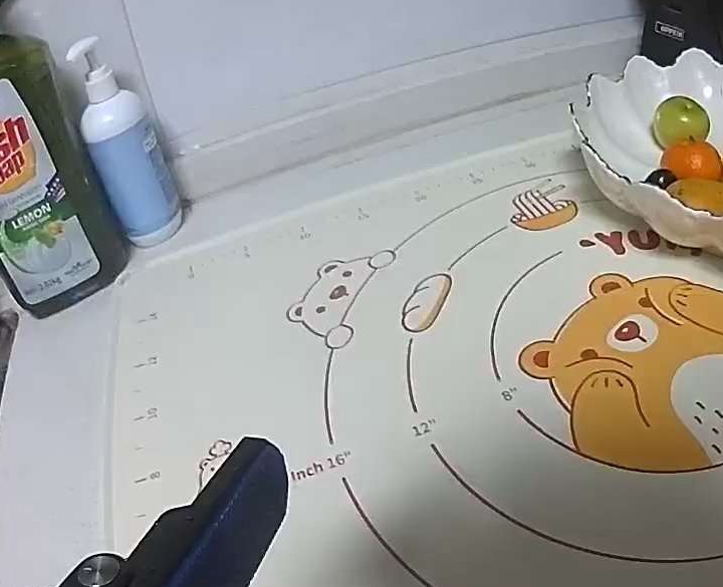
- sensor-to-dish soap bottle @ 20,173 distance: 42 cm.
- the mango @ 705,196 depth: 34 cm.
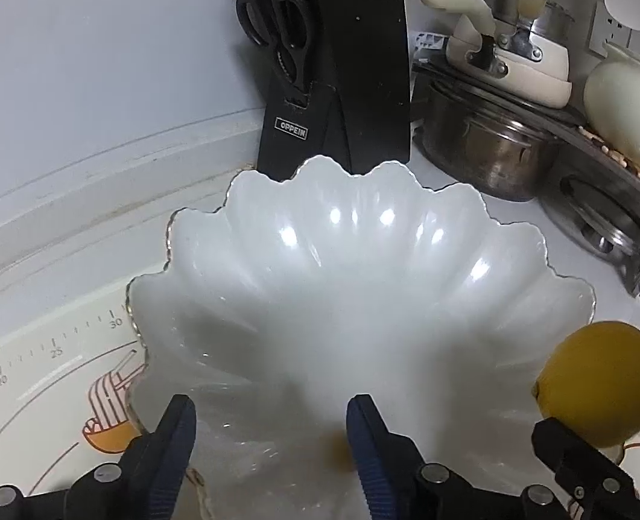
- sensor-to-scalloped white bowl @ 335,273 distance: 28 cm.
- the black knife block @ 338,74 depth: 28 cm.
